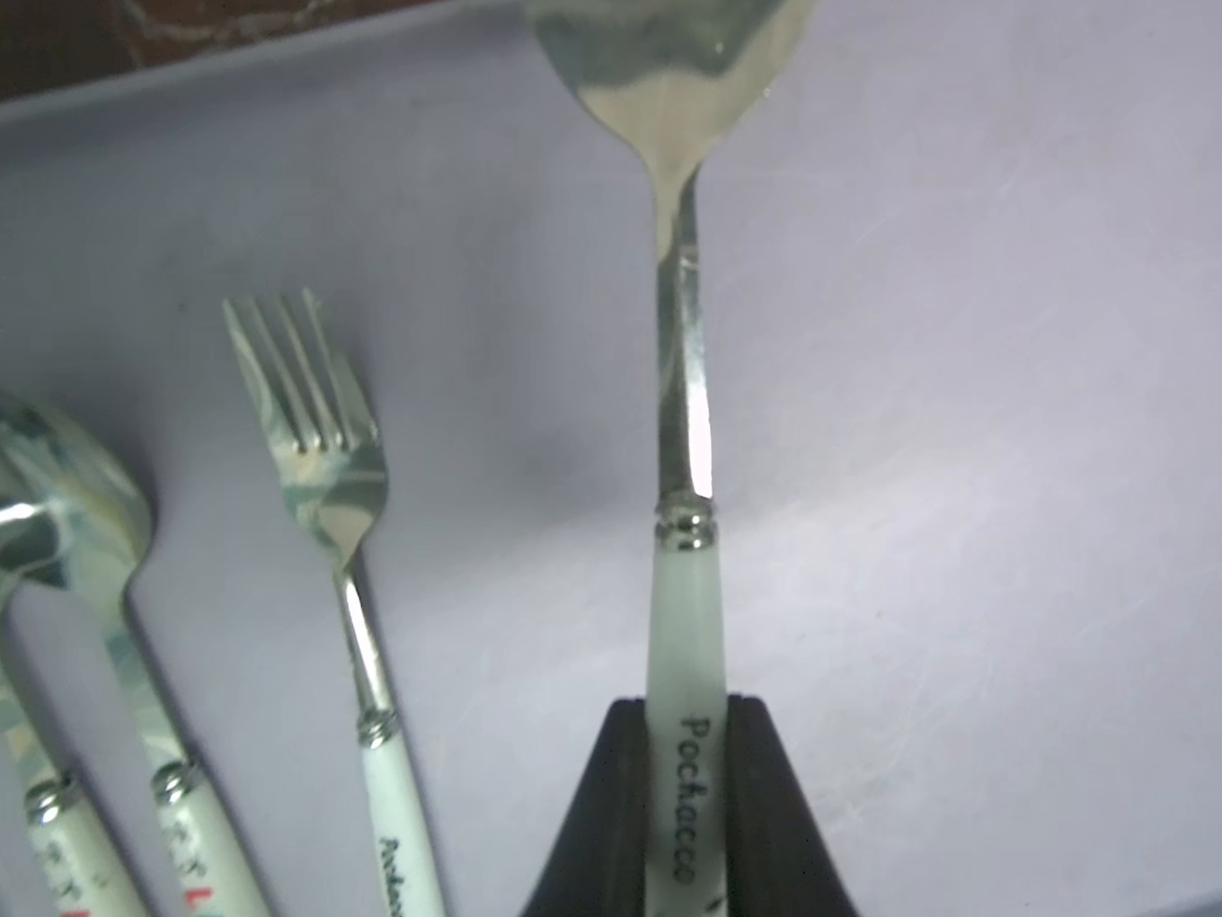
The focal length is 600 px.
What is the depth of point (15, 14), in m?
0.120
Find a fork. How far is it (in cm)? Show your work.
Location: (322, 432)
Endpoints: (280, 298), (431, 845)
Size in pixels = sqrt((431 - 280)^2 + (845 - 298)^2) = 567 px
Physical size ≈ 13.0 cm
Depth = focal length * physical size / size in pixels = 600 * 13.0 / 567 = 13.8 cm
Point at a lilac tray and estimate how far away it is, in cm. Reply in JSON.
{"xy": [1076, 200], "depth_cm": 14.3}
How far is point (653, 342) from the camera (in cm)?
14.0
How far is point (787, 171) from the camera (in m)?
0.136
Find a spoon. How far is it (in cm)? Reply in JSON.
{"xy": [34, 496], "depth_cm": 12.0}
